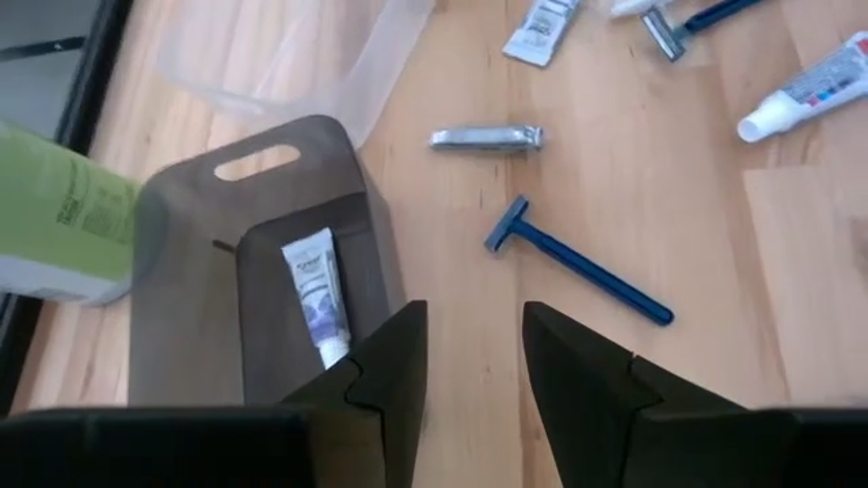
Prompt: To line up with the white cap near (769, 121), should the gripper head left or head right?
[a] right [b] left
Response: a

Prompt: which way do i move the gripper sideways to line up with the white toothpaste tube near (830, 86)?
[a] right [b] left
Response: a

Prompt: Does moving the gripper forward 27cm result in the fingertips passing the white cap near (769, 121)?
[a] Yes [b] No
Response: a

